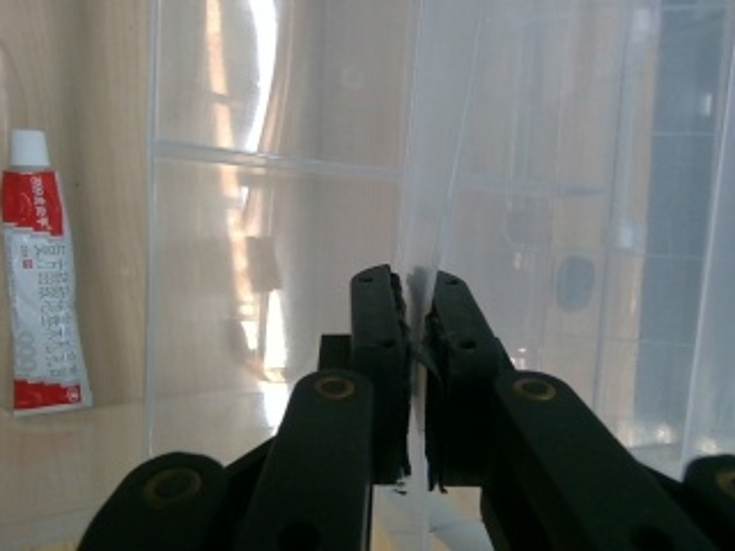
Sanity check: how long is the red-and-white tube really? (in cm) 14.0cm or so.
How far is the red-and-white tube from where the picture was taken? (in cm) About 23.5cm.
